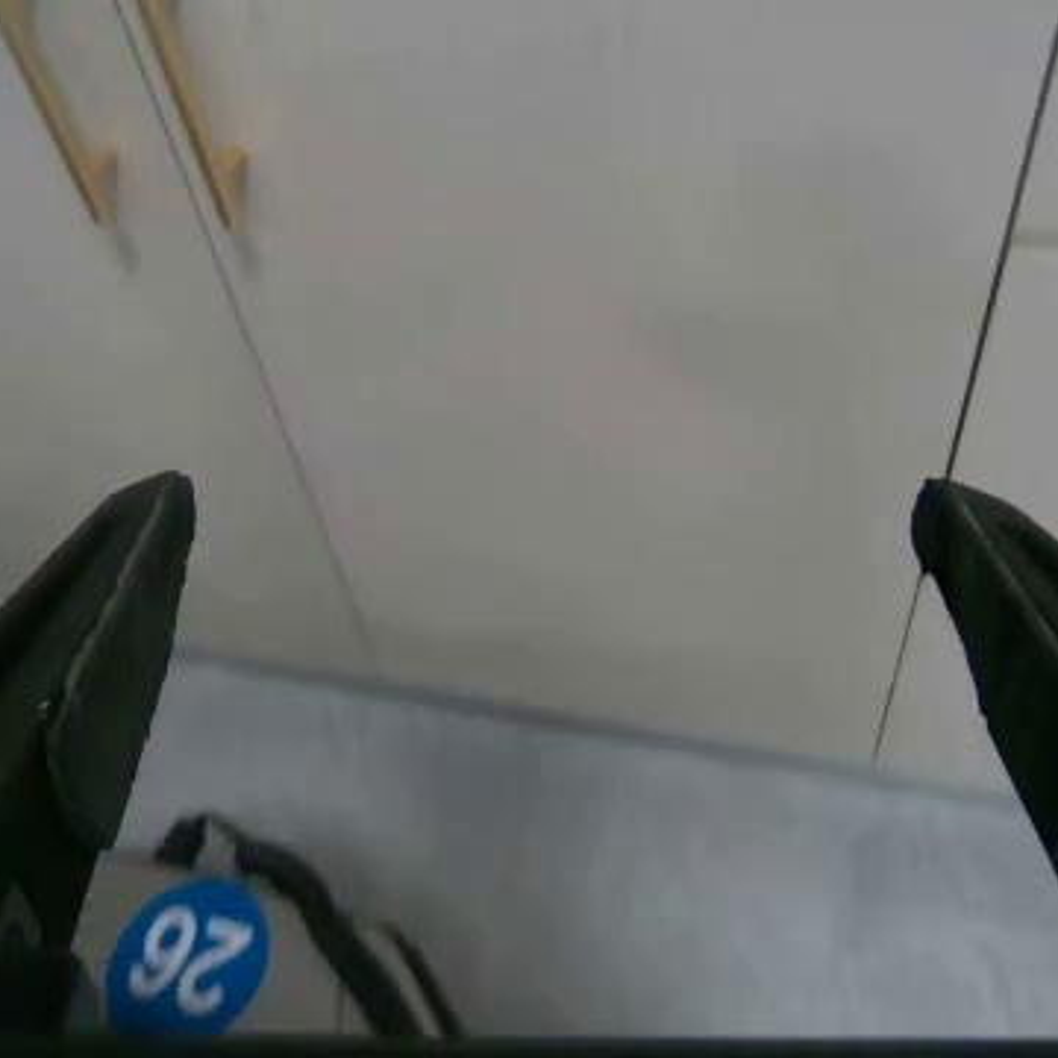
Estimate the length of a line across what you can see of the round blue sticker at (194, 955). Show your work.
Actual size ≈ 9.5 cm
Endpoints: (113, 955), (265, 955)
Size in the image = 265 - 113 = 152 px
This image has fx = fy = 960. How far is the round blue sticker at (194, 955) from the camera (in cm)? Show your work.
Distance = focal length * actual size / size in the image = 960 * 9.5 / 152 = 60.0 cm
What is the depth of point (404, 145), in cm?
45.3
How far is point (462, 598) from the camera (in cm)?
73.1
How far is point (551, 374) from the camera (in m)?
0.530
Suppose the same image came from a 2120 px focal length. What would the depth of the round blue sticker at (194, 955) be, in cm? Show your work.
Distance = focal length * actual size / size in the image = 2120 * 9.5 / 152 = 132.5 cm
